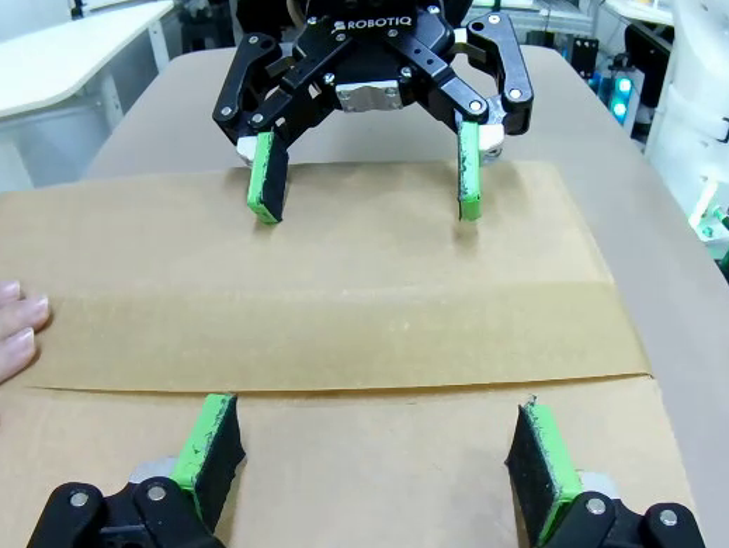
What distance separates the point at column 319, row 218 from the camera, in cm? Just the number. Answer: 23.9
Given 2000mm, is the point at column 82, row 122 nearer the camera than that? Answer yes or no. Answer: yes
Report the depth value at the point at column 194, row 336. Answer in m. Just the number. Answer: 0.192
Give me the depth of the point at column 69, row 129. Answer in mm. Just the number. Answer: 1011
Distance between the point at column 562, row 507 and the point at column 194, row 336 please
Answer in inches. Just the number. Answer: 5.8
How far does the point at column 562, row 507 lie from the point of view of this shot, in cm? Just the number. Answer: 9.9
